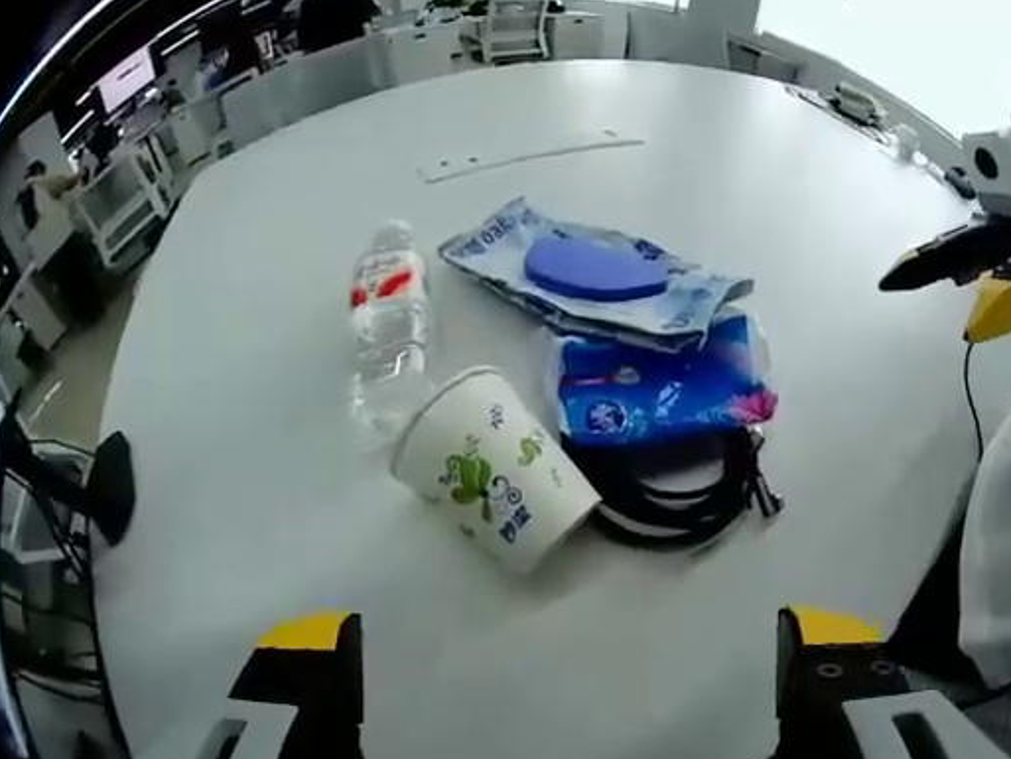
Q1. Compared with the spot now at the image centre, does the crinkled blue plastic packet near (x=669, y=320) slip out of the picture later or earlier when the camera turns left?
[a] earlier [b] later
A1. a

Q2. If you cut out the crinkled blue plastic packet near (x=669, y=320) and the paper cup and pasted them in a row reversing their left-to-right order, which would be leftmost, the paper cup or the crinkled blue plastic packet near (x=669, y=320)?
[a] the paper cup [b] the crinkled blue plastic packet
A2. b

